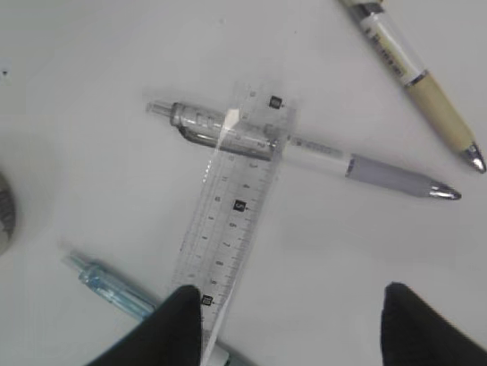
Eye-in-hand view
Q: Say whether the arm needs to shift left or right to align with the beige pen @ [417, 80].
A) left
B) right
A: B
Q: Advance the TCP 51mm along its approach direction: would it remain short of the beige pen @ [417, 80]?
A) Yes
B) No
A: A
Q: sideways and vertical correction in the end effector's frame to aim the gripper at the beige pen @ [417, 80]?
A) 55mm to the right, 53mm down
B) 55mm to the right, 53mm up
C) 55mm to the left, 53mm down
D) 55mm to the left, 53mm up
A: B
